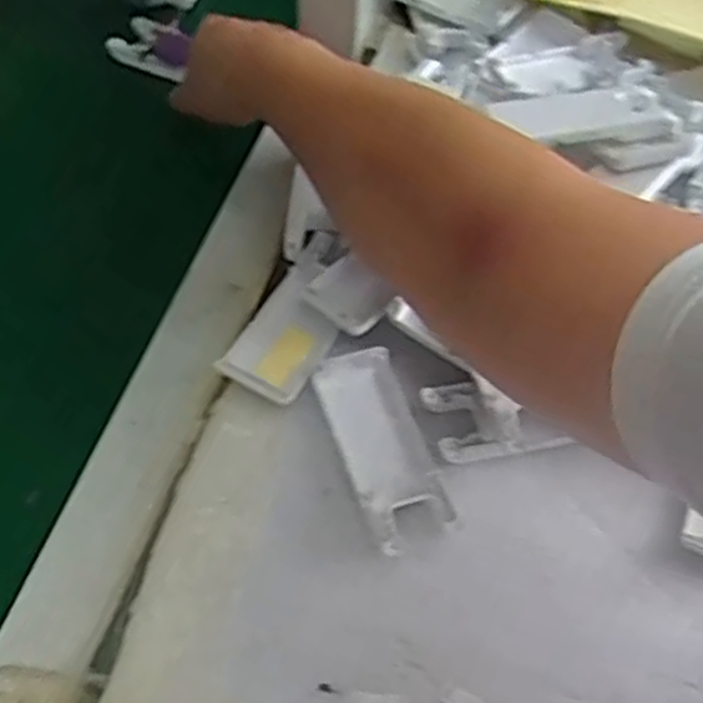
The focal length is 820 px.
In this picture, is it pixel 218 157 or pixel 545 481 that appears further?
pixel 218 157

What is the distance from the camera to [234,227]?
1.573ft

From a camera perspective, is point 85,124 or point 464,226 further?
point 85,124

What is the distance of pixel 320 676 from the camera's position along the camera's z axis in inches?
12.56

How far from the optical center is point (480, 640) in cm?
33.4

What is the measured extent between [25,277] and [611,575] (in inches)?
29.37

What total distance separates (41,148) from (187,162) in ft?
0.513

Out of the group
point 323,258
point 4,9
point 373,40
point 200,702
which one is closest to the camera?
point 200,702

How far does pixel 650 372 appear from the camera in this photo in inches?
9.59

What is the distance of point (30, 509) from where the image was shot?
1.678ft

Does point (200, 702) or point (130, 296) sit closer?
point (200, 702)

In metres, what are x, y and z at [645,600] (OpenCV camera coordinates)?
(0.128, 0.109, 0.351)

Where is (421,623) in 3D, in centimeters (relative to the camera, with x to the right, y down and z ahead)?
(2.9, 11.4, 33.5)

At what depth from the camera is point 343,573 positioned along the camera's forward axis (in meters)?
0.346

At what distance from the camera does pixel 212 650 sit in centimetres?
32.0

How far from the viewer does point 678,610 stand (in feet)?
1.141

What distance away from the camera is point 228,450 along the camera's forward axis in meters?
0.375

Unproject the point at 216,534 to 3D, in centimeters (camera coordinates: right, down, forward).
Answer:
(-5.8, 7.9, 35.1)

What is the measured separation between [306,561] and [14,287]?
26.75 inches

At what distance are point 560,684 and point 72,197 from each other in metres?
0.721

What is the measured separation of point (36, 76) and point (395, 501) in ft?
2.065

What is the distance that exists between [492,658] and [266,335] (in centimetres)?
18.1

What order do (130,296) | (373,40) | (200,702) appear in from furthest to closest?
1. (130,296)
2. (373,40)
3. (200,702)
